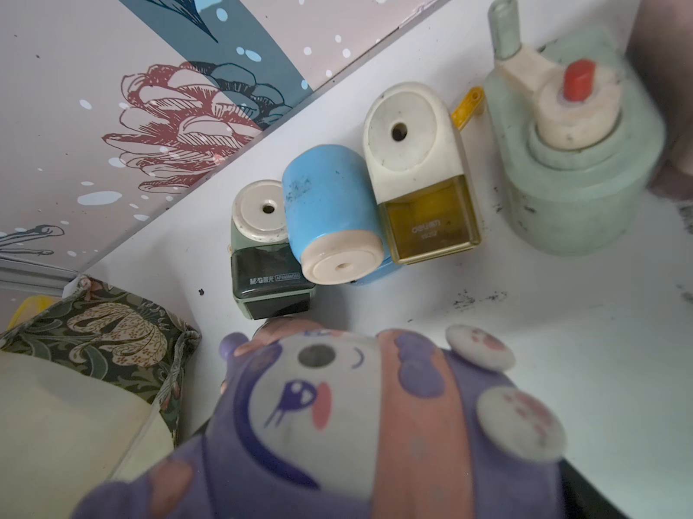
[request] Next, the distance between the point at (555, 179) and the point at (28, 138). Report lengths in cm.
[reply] About 54.3 cm.
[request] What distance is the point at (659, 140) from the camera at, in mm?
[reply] It's roughly 99 mm from the lens.
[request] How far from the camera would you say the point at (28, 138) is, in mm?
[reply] Approximately 374 mm.
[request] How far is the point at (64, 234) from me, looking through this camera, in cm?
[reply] Maybe 52.9 cm.
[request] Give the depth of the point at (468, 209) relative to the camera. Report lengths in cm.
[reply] Somewhere near 13.9 cm.
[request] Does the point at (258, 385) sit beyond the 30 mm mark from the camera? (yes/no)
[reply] yes
